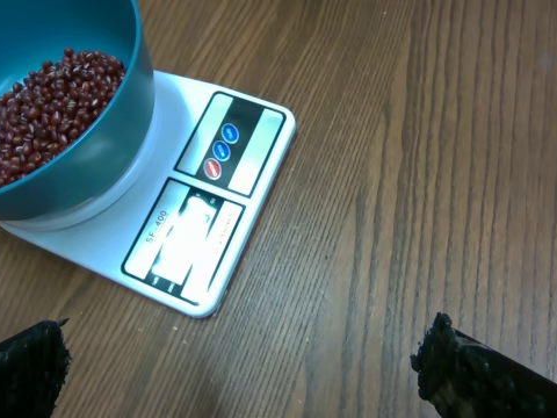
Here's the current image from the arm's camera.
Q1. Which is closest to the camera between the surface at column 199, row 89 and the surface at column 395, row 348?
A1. the surface at column 395, row 348

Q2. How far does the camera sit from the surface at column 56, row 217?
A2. 8.4 in

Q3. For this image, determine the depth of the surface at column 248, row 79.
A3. 11.6 in

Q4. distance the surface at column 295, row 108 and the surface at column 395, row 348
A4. 6.8 in

